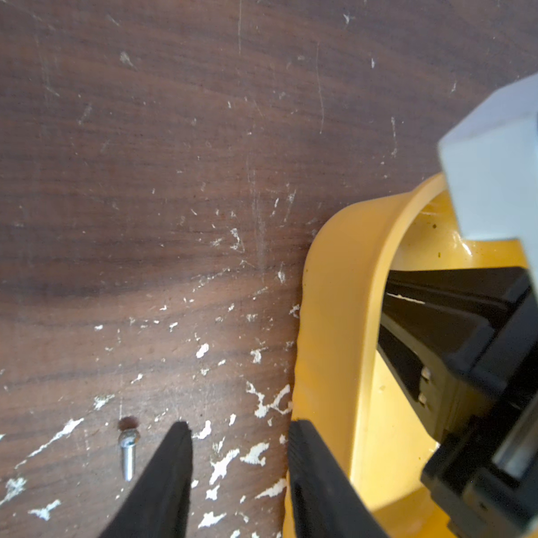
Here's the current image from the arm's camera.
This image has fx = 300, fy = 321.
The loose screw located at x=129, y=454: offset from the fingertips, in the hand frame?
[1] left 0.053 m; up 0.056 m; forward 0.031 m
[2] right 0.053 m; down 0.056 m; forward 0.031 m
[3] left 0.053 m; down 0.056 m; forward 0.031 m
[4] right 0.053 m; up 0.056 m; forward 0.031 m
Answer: [3]
